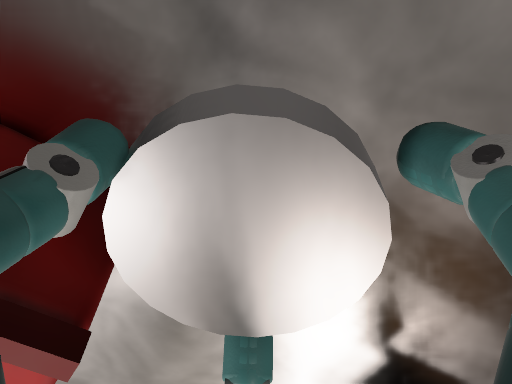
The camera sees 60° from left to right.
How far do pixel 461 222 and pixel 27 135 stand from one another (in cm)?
22.1

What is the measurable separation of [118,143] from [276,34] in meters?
0.10

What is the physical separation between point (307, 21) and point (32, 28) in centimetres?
11.2

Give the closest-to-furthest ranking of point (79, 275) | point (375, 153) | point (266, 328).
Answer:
1. point (266, 328)
2. point (79, 275)
3. point (375, 153)

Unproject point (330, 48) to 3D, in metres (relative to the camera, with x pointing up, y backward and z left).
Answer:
(0.059, -0.183, -0.031)

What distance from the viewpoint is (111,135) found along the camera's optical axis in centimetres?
9.9

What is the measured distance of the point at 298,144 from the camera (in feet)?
0.30

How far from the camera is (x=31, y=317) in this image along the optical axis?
0.14m

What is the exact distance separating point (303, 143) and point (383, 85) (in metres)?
0.12

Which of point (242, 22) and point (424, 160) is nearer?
point (424, 160)

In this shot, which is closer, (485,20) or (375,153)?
(485,20)

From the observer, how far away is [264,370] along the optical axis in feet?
0.43

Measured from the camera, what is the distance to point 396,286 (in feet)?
0.86

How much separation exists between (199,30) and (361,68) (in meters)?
0.07

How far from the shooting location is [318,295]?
118 millimetres

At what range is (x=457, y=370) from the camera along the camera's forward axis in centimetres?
30.6

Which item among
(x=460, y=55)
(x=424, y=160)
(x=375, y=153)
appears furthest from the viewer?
(x=375, y=153)

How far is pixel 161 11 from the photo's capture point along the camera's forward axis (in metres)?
0.18

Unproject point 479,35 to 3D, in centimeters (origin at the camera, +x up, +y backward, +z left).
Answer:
(6.3, -17.9, -9.0)

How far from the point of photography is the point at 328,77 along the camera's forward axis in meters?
0.19

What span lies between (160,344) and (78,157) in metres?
0.23

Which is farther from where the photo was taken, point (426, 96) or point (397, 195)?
point (397, 195)

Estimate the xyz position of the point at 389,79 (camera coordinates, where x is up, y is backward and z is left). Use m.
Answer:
(0.048, -0.190, -0.057)
